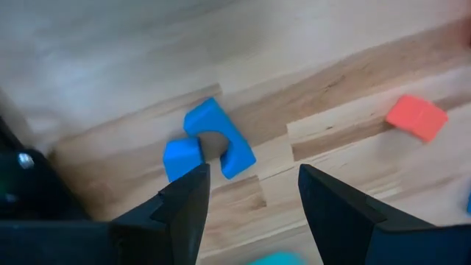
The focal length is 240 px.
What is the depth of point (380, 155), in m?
0.255
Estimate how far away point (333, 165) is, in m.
0.252
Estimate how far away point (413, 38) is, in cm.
20.8
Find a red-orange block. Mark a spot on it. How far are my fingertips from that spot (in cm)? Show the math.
Where the fingertips would meet: at (259, 176), depth ≈ 11.0 cm
Red-orange block: at (416, 117), depth ≈ 20.8 cm
Ahead = object depth - fingertip depth = 20.8 - 11.0 = 9.8 cm
Right of the fingertips ≈ 14.8 cm
Down from the fingertips ≈ -3.4 cm
Total distance = √(ahead² + right² + down²) = √(9.8² + 14.8² + (-3.4)²) = 18.1 cm
